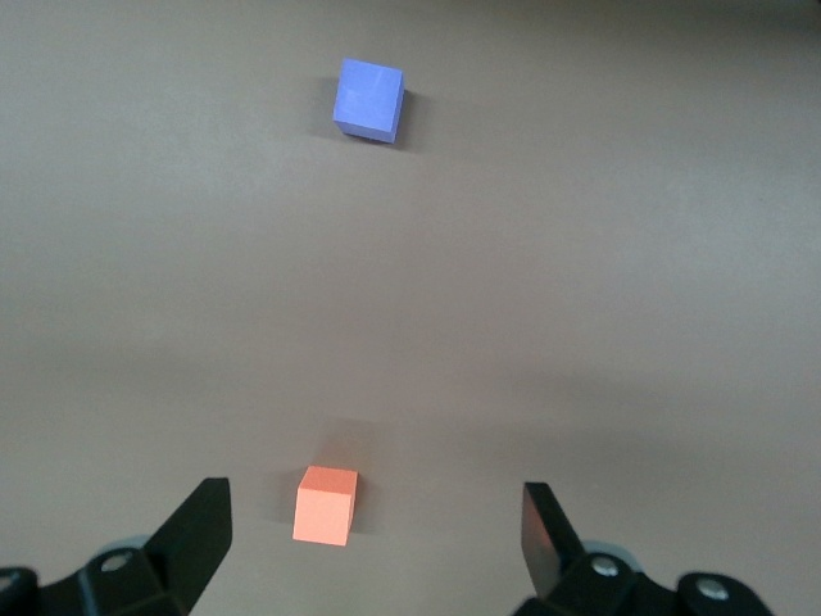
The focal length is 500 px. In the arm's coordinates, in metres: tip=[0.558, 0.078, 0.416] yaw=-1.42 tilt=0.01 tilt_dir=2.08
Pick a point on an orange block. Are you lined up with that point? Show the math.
Orange block: at (323, 504)
Going straight down, the gripper lands at: (405, 317)
Error right in the image ≈ -0.096 m
Error up in the image ≈ -0.204 m
Image right, in the arm's axes = (cos(yaw), sin(yaw)) = (cos(-1.42), sin(-1.42)) = (0.150, -0.989)
Image up, in the arm's axes = (-sin(yaw), cos(yaw)) = (0.989, 0.150)
Move = error right * image right + error up * image up = -0.096 * (0.150, -0.989) + (-0.204) * (0.989, 0.150) = (-0.216, 0.064) m
New position = tip + move = (0.558, 0.078) + (-0.216, 0.064) = (0.342, 0.142) m
Distance to move = sqrt((-0.216)^2 + 0.064^2) = 0.225 m
Lined up (within 0.02 m)? 0.225 >= 0.02, so no
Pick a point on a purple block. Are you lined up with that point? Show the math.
Purple block: at (370, 98)
Going straight down, the gripper lands at: (405, 317)
Error right in the image ≈ -0.030 m
Error up in the image ≈ 0.229 m
Image right, in the arm's axes = (cos(yaw), sin(yaw)) = (cos(-1.42), sin(-1.42)) = (0.150, -0.989)
Image up, in the arm's axes = (-sin(yaw), cos(yaw)) = (0.989, 0.150)
Move = error right * image right + error up * image up = -0.030 * (0.150, -0.989) + 0.229 * (0.989, 0.150) = (0.222, 0.064) m
New position = tip + move = (0.558, 0.078) + (0.222, 0.064) = (0.780, 0.142) m
Distance to move = sqrt(0.222^2 + 0.064^2) = 0.231 m
Lined up (within 0.02 m)? 0.231 >= 0.02, so no
